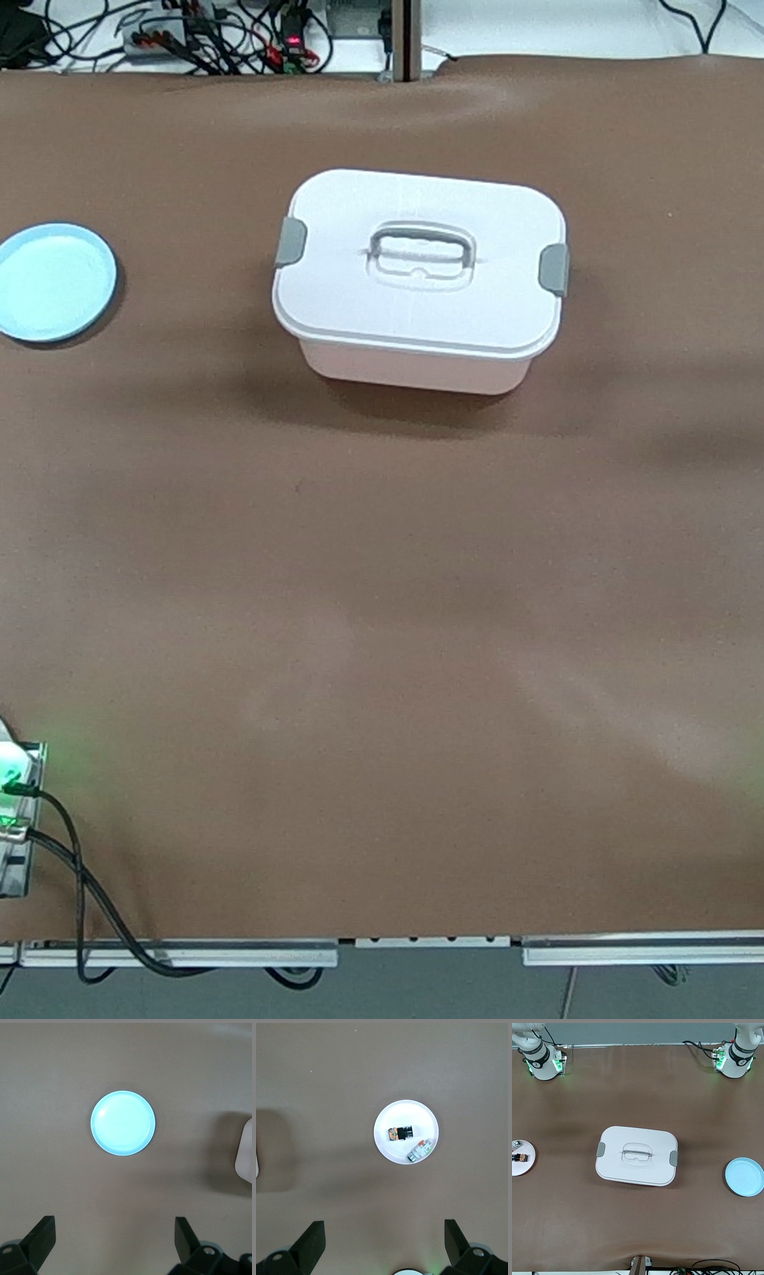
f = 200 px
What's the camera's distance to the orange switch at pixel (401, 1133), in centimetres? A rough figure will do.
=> Around 56 centimeters.
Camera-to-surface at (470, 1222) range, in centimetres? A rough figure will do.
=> Around 63 centimeters.
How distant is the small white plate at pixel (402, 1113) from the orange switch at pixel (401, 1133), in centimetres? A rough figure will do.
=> Around 6 centimeters.
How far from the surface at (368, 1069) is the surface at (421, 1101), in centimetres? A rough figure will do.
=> Around 17 centimeters.
